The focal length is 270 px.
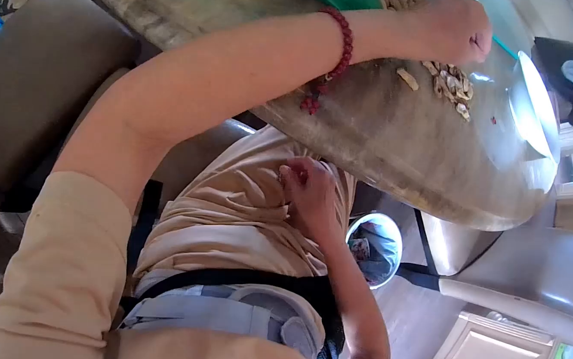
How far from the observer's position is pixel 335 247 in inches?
14.12

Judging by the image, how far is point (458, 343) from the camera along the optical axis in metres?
1.069

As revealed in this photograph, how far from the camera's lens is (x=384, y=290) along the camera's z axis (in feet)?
3.529

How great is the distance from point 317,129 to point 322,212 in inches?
6.85

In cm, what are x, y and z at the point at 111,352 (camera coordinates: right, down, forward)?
(-10.9, 10.6, 11.2)

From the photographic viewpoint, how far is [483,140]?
10.88 inches

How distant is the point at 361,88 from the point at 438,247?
0.659 meters

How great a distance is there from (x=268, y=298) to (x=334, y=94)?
228mm

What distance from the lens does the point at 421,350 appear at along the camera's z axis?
1096mm

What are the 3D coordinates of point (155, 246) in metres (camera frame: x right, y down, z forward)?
(-0.189, 0.094, 0.340)

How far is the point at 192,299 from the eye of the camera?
25.6 centimetres

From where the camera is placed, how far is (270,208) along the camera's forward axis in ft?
1.410

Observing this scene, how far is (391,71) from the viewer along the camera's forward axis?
0.235m

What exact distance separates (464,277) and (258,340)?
2.438 feet

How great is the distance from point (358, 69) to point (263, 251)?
0.242 m

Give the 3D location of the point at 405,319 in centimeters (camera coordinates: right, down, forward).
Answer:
(62.2, 67.7, 110.4)

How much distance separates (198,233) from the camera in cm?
34.2
